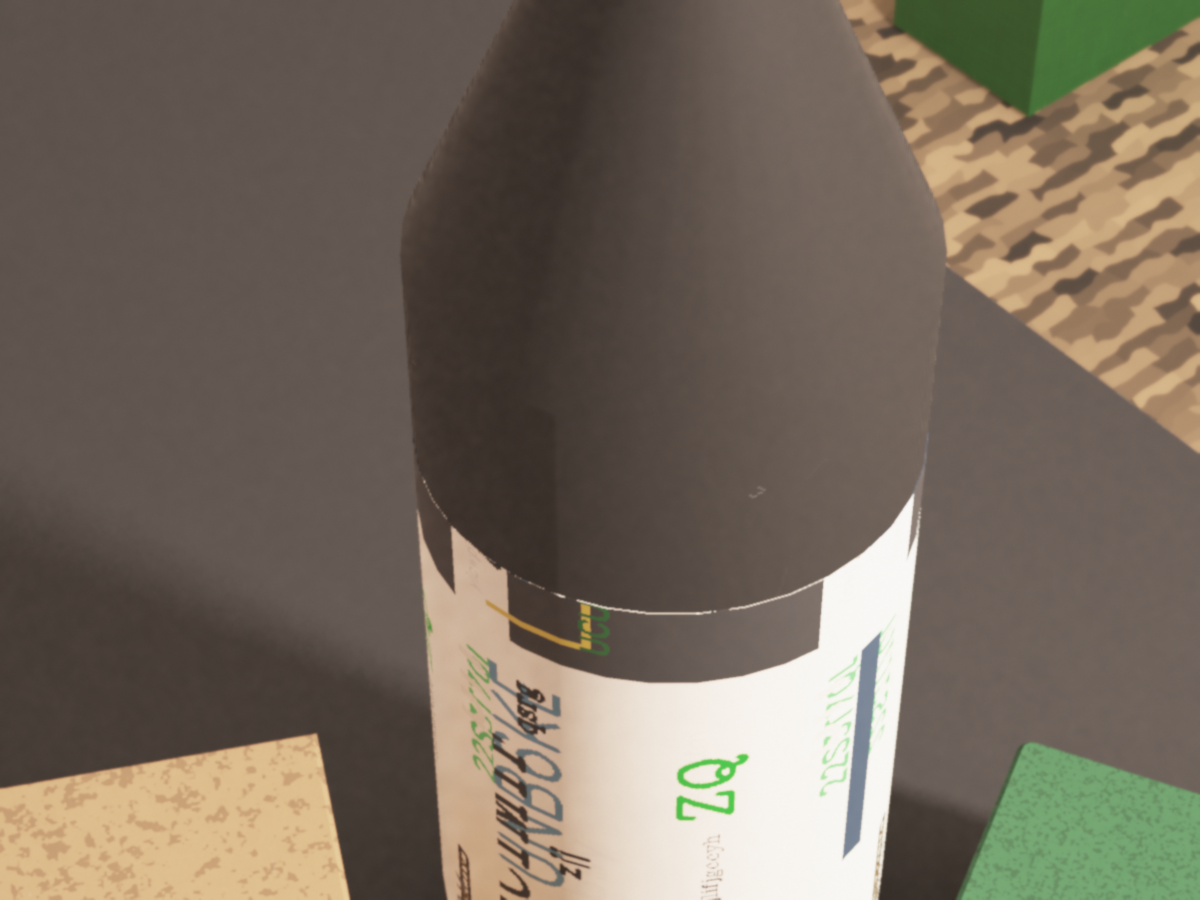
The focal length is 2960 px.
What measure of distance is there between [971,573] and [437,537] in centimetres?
21.2

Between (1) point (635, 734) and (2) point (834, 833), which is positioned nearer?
(1) point (635, 734)

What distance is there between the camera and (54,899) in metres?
0.44

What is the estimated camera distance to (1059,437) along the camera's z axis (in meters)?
0.64

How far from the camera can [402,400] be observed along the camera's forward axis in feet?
2.14

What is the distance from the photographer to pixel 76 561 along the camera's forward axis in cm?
62.0

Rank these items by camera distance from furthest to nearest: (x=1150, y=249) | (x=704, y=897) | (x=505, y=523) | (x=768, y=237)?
(x=1150, y=249), (x=704, y=897), (x=505, y=523), (x=768, y=237)

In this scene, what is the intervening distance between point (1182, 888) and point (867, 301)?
175mm

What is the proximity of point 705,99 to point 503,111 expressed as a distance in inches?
1.16

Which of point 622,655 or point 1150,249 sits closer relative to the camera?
point 622,655

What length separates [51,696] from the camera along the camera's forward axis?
59.5cm

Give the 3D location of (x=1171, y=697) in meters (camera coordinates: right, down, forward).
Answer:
(0.115, 0.050, 0.594)

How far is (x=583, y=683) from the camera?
1.398ft

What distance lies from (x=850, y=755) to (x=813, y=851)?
0.02m

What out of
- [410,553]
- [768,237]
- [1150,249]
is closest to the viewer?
[768,237]

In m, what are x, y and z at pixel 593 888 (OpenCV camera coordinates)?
(-0.001, 0.068, 0.461)

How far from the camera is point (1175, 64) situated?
1.89m

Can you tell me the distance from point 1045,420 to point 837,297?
0.888 ft

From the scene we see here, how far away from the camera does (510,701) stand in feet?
1.44

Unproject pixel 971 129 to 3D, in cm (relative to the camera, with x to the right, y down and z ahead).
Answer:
(23.1, -19.9, 184.3)

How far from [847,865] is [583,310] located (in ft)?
0.44

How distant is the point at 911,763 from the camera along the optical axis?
1.911ft
